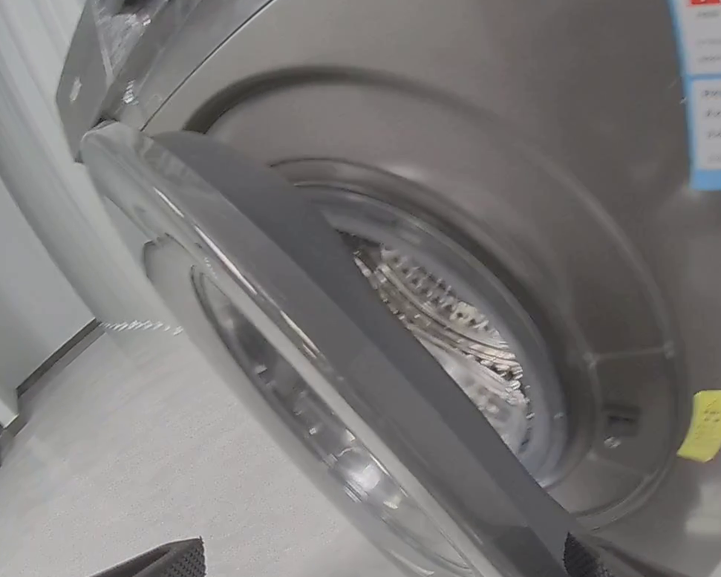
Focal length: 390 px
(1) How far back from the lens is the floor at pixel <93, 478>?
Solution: 47.7 inches
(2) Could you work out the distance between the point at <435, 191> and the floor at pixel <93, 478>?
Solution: 66.0 inches
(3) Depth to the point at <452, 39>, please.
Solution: 5.0 inches
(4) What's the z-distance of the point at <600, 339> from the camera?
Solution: 6.5 inches
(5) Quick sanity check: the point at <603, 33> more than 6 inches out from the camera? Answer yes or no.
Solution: no
